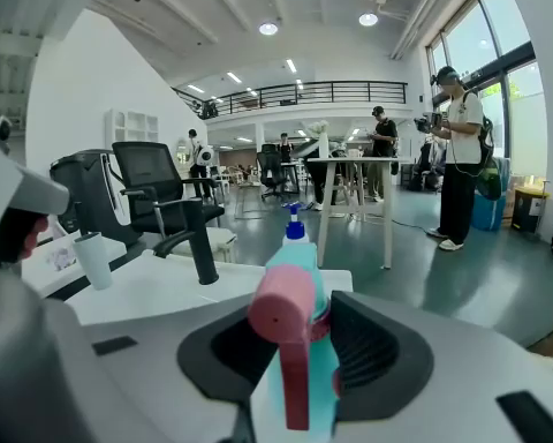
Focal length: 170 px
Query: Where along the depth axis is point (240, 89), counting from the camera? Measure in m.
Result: approximately 5.235 m
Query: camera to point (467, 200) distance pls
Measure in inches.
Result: approximately 34.7 in
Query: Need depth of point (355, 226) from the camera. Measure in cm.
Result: approximately 180.5 cm
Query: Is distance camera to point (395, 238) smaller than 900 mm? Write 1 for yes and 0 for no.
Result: 0
